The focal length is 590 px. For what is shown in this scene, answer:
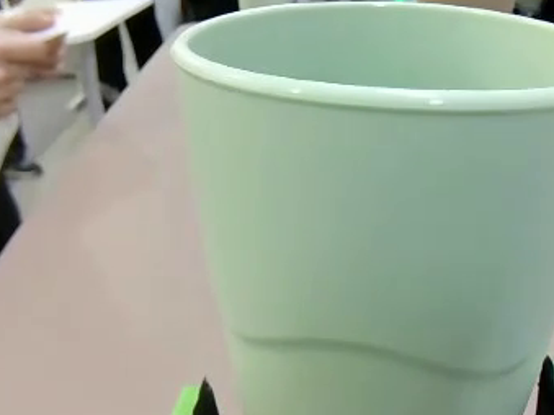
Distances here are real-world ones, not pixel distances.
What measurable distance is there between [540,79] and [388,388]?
3.13 inches

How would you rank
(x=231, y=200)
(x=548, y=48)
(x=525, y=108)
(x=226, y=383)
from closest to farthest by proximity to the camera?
(x=525, y=108), (x=231, y=200), (x=548, y=48), (x=226, y=383)

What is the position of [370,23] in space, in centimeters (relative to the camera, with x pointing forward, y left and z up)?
(14.1, -2.2, 4.5)

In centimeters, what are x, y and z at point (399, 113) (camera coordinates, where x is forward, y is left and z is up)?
(6.6, -1.4, 1.1)

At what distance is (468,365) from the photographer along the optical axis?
90mm

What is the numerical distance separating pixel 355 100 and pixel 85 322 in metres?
0.256

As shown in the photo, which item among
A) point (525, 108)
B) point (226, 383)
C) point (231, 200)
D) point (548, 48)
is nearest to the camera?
point (525, 108)

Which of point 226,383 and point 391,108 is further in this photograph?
point 226,383

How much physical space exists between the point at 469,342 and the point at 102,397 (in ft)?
0.643

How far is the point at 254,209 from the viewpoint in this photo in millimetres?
84

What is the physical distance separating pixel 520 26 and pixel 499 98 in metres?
0.076

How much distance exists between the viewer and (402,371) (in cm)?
8.9

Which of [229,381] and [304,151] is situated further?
[229,381]

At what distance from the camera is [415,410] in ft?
0.305

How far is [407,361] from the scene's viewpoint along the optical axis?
88mm

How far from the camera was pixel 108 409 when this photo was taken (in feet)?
0.771

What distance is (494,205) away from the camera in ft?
0.242

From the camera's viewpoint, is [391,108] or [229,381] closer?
[391,108]

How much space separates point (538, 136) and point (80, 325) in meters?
0.263

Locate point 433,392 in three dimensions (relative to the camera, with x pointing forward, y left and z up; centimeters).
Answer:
(9.2, -2.5, -3.1)

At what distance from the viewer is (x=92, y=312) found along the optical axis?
295 millimetres

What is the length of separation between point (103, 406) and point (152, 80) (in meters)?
0.521

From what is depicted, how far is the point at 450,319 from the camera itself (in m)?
0.084
